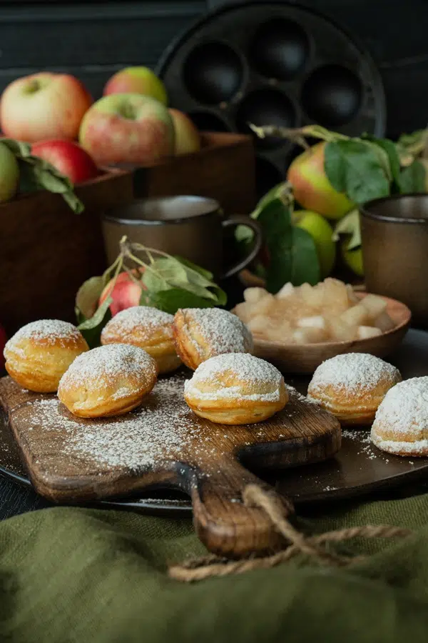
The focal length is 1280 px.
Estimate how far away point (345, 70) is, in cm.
115.0
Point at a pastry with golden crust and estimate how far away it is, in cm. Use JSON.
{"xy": [236, 389], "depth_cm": 65.9}
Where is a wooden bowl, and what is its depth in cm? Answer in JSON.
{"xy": [332, 349], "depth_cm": 75.3}
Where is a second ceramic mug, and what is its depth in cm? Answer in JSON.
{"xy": [177, 230], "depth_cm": 85.5}
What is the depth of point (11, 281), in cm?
86.1
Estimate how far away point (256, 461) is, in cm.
65.3
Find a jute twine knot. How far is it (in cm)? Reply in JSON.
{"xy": [291, 538], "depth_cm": 56.9}
